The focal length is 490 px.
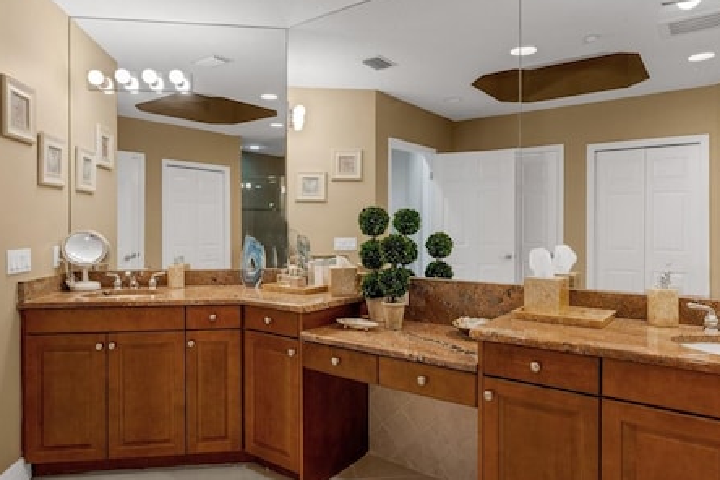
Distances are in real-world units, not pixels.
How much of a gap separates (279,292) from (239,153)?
101 centimetres

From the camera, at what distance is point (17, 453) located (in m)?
2.43

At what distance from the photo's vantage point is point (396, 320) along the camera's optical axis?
239 centimetres

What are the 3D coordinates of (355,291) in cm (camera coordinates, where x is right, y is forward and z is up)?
(-2, 276, -29)

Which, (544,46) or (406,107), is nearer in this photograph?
(544,46)

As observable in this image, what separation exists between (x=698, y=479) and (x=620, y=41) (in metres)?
1.74

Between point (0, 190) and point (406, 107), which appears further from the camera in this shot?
point (406, 107)

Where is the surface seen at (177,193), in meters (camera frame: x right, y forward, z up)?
(-1.18, 3.15, 0.30)

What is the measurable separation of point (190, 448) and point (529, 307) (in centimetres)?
191

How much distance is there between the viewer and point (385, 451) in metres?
2.81

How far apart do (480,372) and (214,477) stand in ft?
5.39

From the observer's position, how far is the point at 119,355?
255cm

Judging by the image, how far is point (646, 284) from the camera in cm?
205

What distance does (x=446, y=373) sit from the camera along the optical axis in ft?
6.28

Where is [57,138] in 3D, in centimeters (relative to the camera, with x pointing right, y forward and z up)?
(-176, 282, 59)

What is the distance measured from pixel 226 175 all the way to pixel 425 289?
152cm

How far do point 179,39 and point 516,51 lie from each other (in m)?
2.07

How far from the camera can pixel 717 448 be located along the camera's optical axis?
1.37m

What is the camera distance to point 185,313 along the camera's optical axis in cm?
261

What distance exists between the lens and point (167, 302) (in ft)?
8.42
